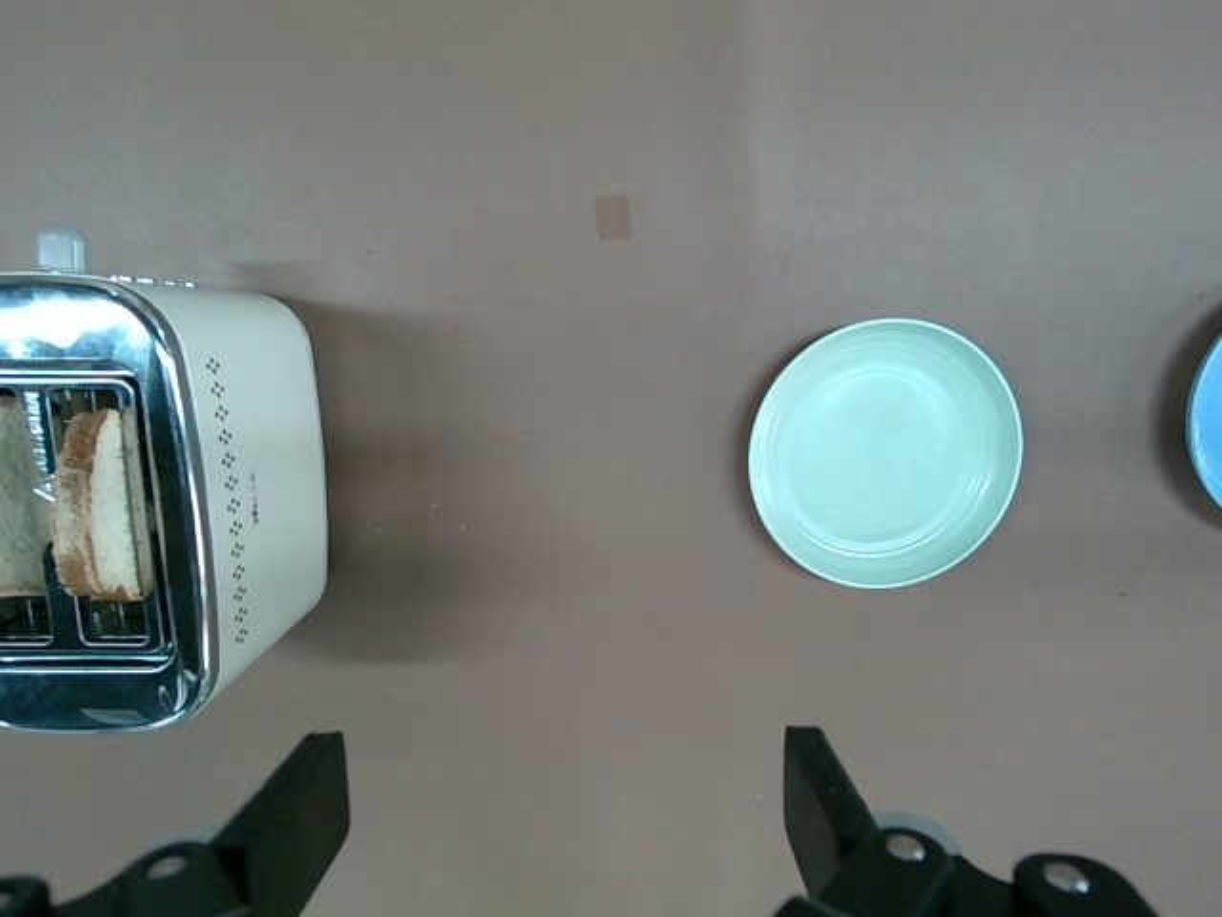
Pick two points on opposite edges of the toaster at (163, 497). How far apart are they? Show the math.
Physical size ≈ 24.4 cm
Endpoints: (163, 281), (163, 725)
Size in pixels = 725 - 281 = 444 px
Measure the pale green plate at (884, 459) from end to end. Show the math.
Physical size ≈ 19.8 cm
Endpoints: (749, 453), (1020, 453)
Size in pixels = 1020 - 749 = 271 px
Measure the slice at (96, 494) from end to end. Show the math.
Physical size ≈ 9.3 cm
Endpoints: (89, 413), (107, 599)
Size in pixels = √((107 - 89)² + (599 - 413)²) = 187 px
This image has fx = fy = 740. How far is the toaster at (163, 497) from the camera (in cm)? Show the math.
Depth = focal length · physical size / size in pixels = 740 · 24.4 / 444 = 40.7 cm
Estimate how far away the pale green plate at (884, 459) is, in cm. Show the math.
Depth = focal length · physical size / size in pixels = 740 · 19.8 / 271 = 54.1 cm
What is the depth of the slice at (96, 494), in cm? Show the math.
Depth = focal length · physical size / size in pixels = 740 · 9.3 / 187 = 36.8 cm
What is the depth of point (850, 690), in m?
0.593
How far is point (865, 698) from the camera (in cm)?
59.4
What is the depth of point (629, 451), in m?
0.558
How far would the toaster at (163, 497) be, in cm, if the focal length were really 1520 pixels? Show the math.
Depth = focal length · physical size / size in pixels = 1520 · 24.4 / 444 = 83.5 cm
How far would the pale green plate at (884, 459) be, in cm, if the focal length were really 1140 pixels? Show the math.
Depth = focal length · physical size / size in pixels = 1140 · 19.8 / 271 = 83.3 cm
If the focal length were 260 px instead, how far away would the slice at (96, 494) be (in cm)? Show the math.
Depth = focal length · physical size / size in pixels = 260 · 9.3 / 187 = 12.9 cm
